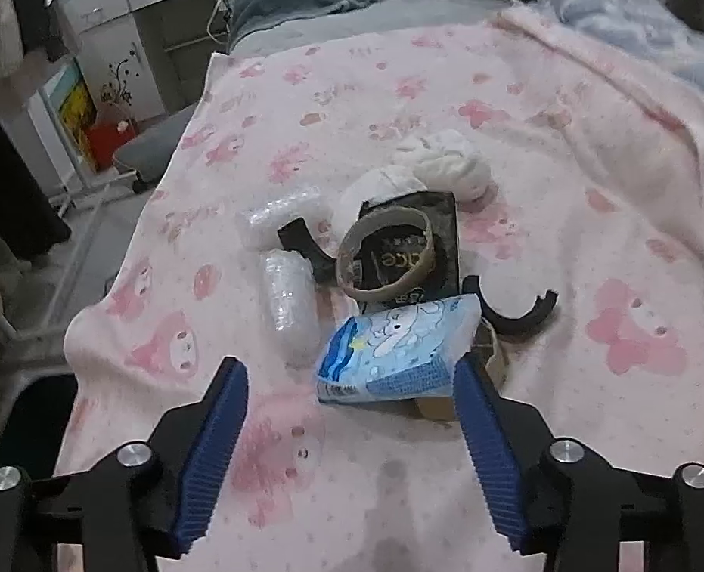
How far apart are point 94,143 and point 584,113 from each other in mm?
1720

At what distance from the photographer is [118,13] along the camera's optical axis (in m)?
1.334

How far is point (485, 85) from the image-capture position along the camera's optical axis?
0.475 meters

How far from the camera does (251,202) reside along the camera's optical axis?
37.0 cm

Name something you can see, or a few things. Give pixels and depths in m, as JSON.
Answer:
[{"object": "pink blanket", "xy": [616, 202], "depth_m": 0.294}]

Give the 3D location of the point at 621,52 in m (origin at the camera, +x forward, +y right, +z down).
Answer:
(0.324, 0.243, -0.201)

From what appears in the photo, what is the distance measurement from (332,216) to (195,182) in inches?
7.55

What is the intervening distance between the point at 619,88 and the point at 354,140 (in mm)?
247

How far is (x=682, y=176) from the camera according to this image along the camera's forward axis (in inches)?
9.66

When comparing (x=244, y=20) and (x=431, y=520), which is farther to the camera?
(x=244, y=20)

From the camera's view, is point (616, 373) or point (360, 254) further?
point (360, 254)

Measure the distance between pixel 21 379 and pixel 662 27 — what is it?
1.321 meters

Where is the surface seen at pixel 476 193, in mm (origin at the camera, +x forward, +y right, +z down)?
(311, 87, -63)

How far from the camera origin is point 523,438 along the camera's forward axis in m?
0.085

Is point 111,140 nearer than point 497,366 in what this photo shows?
No

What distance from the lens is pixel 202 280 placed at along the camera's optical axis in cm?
30.9

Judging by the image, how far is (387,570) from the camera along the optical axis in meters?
0.156

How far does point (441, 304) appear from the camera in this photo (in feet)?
0.719
